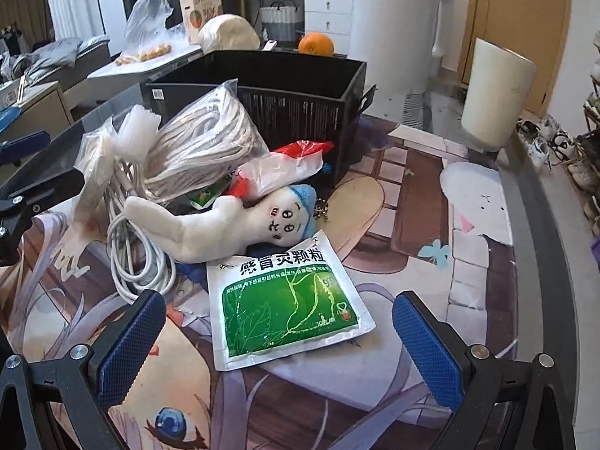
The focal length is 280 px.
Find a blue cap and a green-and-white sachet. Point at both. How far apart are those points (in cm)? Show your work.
Blue cap: pixel (305, 202), depth ≈ 15.9 cm
Green-and-white sachet: pixel (284, 305), depth ≈ 13.5 cm
Gap across the image ≈ 5.5 cm
Depth gap = 15.9 − 13.5 = 2.4 cm
Total distance = √(gap across the image² + depth gap²) = √(5.5² + 2.4²) = 6.0 cm
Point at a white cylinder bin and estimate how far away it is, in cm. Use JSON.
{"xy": [495, 94], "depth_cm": 21.3}
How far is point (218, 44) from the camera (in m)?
0.46
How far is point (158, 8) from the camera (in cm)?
85.7
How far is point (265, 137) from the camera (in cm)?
20.2
